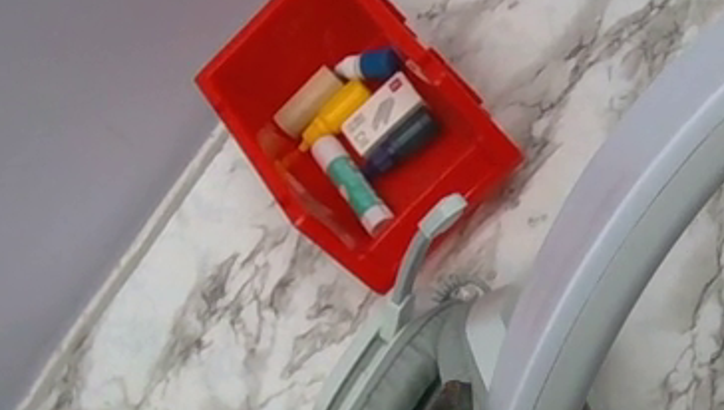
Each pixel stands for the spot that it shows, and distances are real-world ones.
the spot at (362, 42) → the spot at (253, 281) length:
178 millimeters
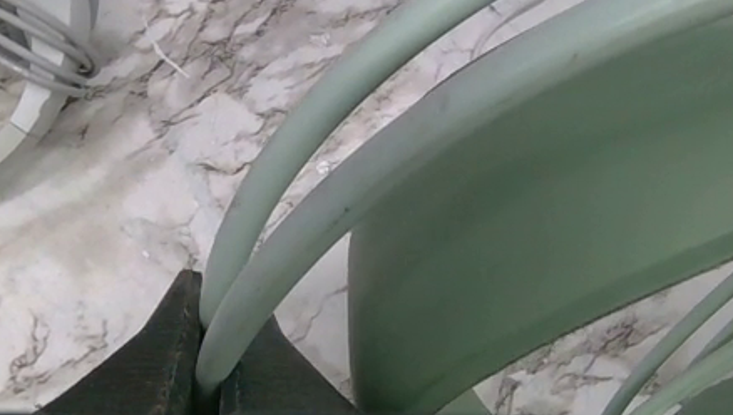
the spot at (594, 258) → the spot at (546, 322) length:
10 millimeters
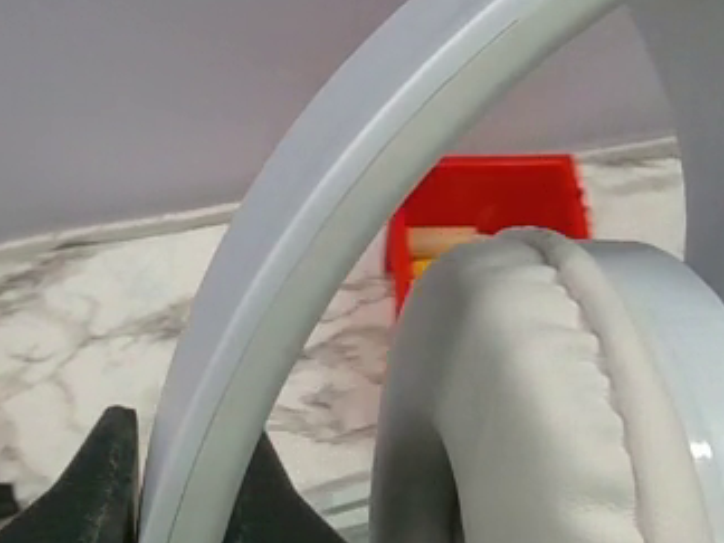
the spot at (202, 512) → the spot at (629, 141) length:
720 millimeters
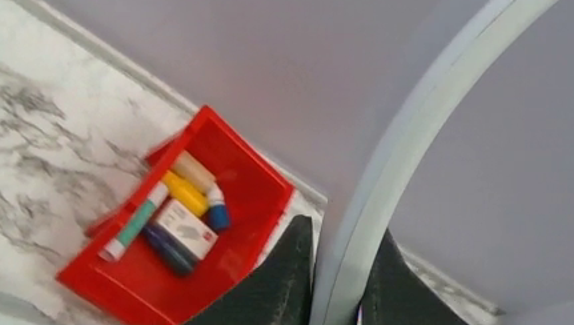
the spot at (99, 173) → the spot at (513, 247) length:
494 millimeters
